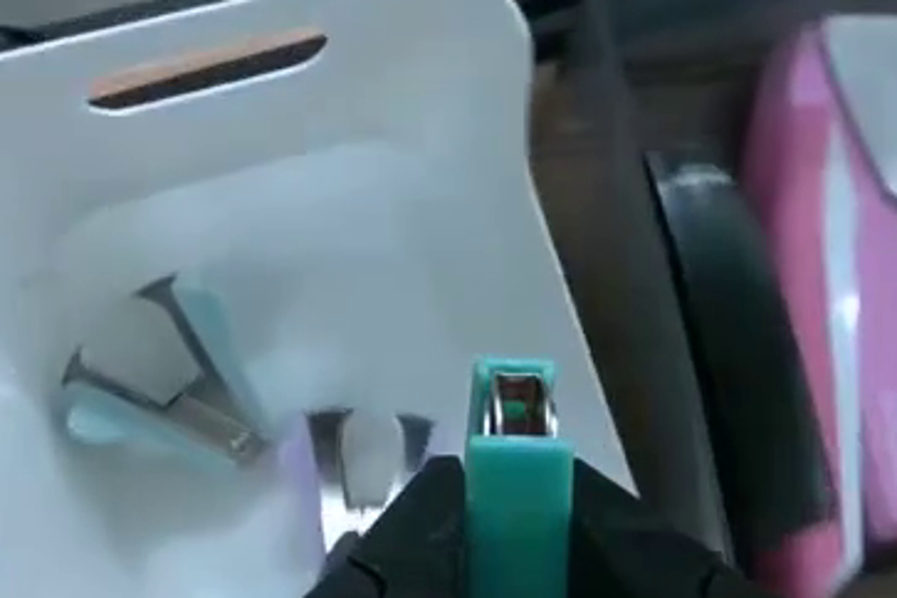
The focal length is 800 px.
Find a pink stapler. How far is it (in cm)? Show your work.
Location: (846, 137)
Edge pixels: (847, 18), (889, 545)
Apparent span = √((889 - 847)² + (545 - 18)²) = 529 px
True span ≈ 15.8 cm
Depth = focal length × true span / apparent span = 800 × 15.8 / 529 = 23.9 cm
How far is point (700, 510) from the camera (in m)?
0.191
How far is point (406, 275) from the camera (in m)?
0.246
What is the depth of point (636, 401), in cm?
23.4
